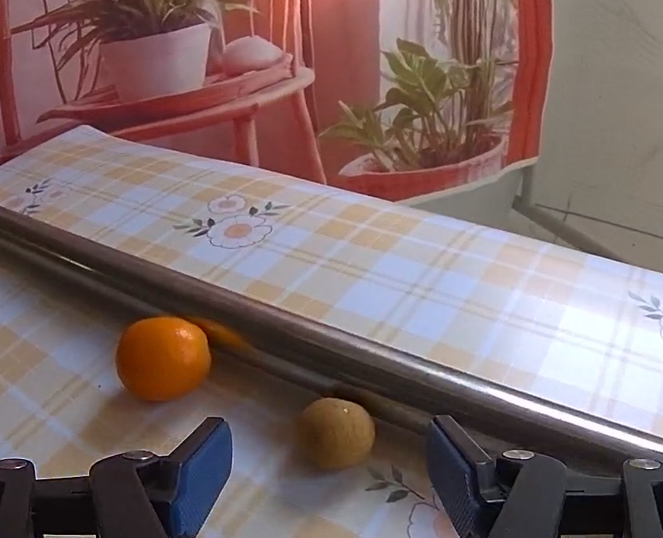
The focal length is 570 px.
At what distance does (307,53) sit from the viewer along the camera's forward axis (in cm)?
75.9

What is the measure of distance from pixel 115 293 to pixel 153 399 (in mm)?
74

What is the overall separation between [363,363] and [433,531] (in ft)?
0.22

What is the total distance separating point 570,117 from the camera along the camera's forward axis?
43.73 inches

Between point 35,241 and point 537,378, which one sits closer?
point 537,378

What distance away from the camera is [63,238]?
0.999 feet

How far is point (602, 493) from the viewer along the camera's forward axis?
81 millimetres

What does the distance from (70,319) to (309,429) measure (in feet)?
0.53

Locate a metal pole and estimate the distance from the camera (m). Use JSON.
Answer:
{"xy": [277, 329], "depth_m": 0.230}

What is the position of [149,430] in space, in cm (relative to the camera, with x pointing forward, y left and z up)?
(22.2, 7.4, -6.6)

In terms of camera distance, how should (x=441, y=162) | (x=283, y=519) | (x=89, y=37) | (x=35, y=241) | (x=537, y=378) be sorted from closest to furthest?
1. (x=283, y=519)
2. (x=537, y=378)
3. (x=35, y=241)
4. (x=89, y=37)
5. (x=441, y=162)

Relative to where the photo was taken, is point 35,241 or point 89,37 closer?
point 35,241

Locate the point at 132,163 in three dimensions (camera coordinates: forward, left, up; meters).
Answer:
(0.458, 0.165, 0.089)

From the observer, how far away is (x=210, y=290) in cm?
25.1

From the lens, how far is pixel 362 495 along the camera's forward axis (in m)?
0.19

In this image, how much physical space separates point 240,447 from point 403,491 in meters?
0.07

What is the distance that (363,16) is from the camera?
76.9cm

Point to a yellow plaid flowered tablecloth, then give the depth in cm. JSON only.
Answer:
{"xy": [433, 279], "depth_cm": 29.9}

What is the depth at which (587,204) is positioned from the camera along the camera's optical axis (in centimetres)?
118.3
